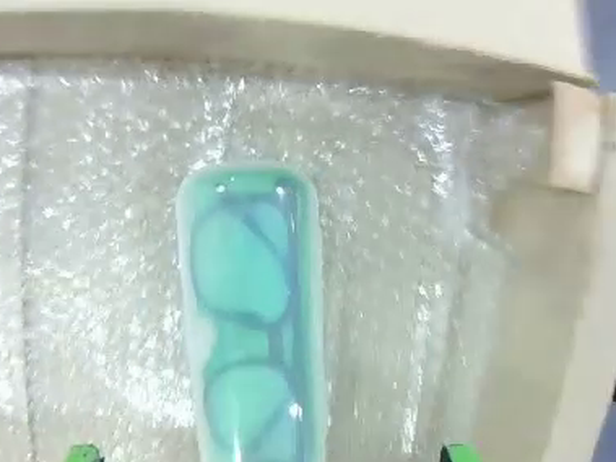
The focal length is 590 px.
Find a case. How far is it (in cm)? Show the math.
Position in the image: (252, 327)
Endpoints: (188, 339), (320, 331)
Span in pixels = sqrt((320 - 188)^2 + (339 - 331)^2) = 132 px
True span ≈ 6.0 cm
Distance from the camera = focal length * true span / span in pixels = 590 * 6.0 / 132 = 26.8 cm
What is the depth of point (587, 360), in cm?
21.9
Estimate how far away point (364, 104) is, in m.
0.255
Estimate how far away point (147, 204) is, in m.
0.261
